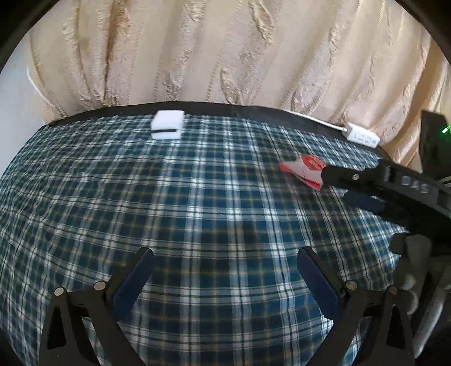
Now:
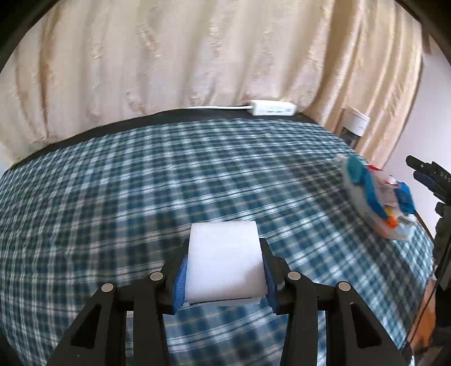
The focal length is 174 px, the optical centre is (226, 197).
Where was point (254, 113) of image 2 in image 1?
[348, 138]
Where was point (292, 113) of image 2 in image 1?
[375, 146]
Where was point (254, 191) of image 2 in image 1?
[369, 241]
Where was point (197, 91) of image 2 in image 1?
[301, 96]
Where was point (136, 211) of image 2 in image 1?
[257, 248]
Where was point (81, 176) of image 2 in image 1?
[155, 162]
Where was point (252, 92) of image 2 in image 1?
[348, 114]
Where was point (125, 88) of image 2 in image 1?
[221, 65]
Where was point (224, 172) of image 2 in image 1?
[344, 210]
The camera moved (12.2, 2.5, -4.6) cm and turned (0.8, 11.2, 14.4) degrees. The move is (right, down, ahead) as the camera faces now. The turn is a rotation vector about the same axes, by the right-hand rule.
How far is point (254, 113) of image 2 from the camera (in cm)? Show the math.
Same point in image 1: (348, 138)
Lens distortion: too large to triangulate
Depth by eye: about 47.6 cm
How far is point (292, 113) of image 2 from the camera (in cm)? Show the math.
Same point in image 1: (375, 146)
Lens distortion: too large to triangulate
Depth by eye: about 53.9 cm
